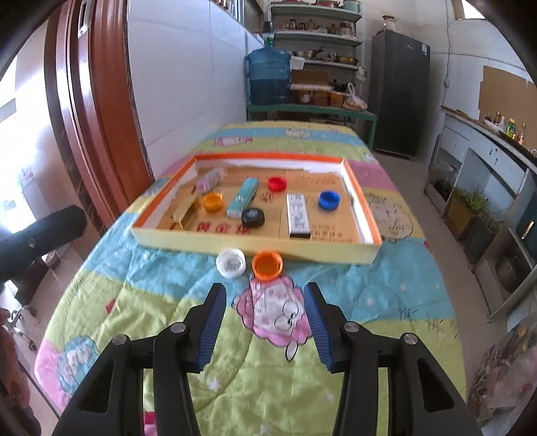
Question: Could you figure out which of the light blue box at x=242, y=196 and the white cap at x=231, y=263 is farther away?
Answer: light blue box

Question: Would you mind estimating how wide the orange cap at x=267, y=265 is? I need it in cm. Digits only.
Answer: 3.2

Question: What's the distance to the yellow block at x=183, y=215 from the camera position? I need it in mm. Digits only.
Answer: 262

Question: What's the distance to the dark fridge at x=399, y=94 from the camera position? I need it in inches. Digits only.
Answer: 56.3

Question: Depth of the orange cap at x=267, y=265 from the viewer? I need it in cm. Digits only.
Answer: 21.5

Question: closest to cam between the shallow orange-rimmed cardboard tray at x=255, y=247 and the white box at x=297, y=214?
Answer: shallow orange-rimmed cardboard tray

